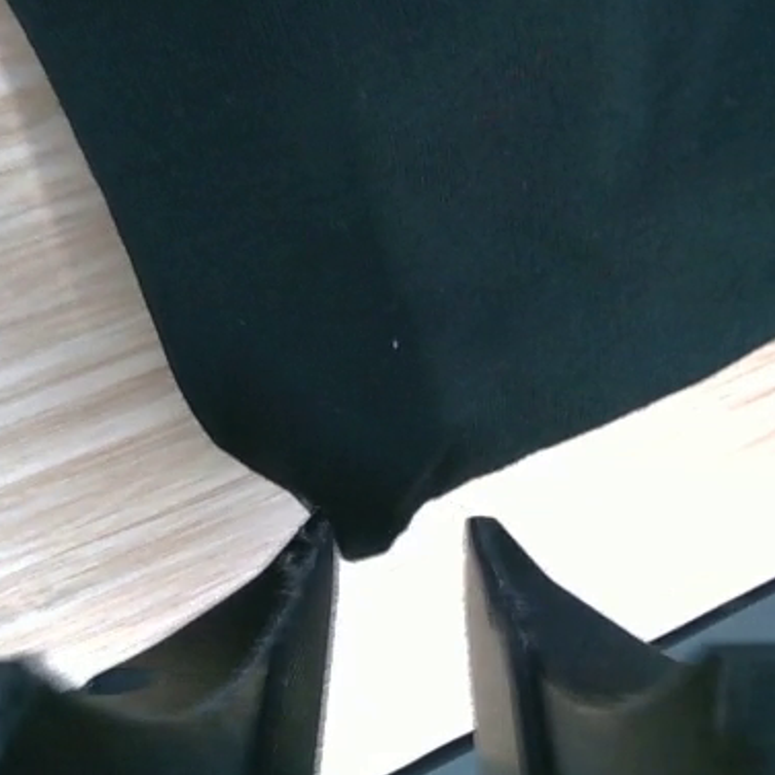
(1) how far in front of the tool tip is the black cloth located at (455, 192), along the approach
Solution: Close to 4.6 cm.
